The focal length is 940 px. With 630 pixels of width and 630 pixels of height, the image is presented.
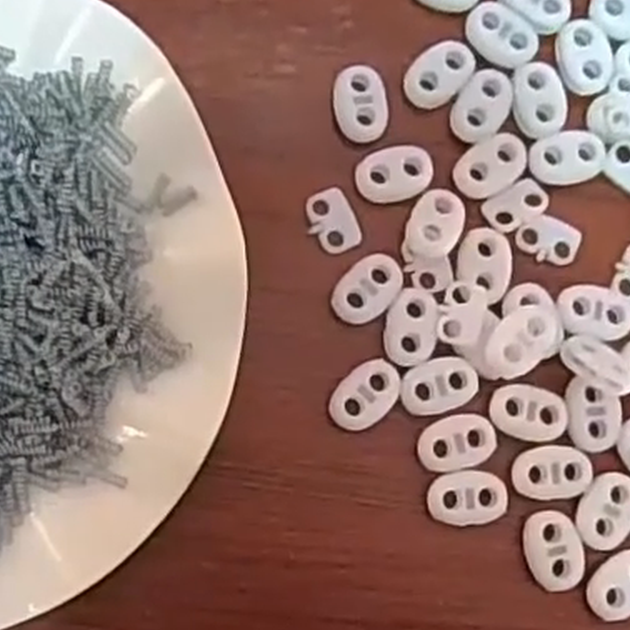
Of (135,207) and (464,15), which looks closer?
(135,207)

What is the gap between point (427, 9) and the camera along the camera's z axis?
303mm

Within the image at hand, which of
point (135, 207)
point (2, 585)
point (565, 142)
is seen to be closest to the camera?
point (2, 585)

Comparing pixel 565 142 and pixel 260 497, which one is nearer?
pixel 260 497

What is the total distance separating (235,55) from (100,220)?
0.246ft

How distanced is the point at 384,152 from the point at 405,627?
140 millimetres

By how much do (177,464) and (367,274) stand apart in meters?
0.08

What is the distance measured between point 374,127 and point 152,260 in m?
0.08

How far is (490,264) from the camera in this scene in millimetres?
286

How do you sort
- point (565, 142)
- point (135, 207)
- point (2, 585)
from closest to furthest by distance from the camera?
point (2, 585), point (135, 207), point (565, 142)

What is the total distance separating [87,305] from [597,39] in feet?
0.57

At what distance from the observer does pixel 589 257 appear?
0.29 meters

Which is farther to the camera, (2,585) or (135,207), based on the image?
(135,207)

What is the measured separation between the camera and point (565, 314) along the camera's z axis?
0.29m

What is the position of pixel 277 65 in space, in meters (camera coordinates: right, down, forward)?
(-0.012, -0.076, 0.299)

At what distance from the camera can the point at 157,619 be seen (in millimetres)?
258

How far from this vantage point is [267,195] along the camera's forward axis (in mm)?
286

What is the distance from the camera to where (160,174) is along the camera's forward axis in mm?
264

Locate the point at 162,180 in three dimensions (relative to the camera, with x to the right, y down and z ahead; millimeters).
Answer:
(-43, -37, 265)

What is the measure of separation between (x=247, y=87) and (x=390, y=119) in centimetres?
4.5

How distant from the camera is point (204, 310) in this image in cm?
25.6

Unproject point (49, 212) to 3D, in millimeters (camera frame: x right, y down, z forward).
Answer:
(-73, -28, 256)

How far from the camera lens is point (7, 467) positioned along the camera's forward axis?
0.25 metres
